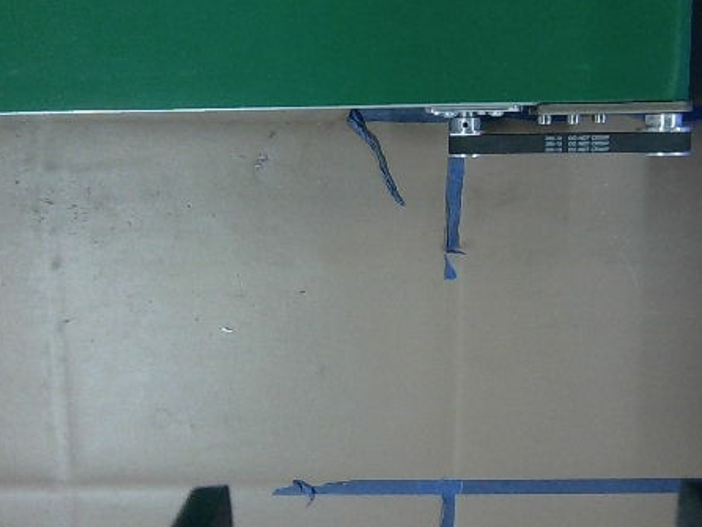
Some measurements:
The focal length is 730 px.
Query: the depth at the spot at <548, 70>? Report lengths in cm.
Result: Approximately 35.9 cm
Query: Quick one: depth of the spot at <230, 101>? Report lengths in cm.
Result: Approximately 36.8 cm
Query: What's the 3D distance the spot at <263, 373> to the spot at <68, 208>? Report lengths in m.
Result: Approximately 0.156 m
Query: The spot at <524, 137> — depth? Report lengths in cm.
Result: Approximately 37.9 cm
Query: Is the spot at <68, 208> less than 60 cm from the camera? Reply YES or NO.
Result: YES
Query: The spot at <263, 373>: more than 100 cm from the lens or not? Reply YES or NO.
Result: NO
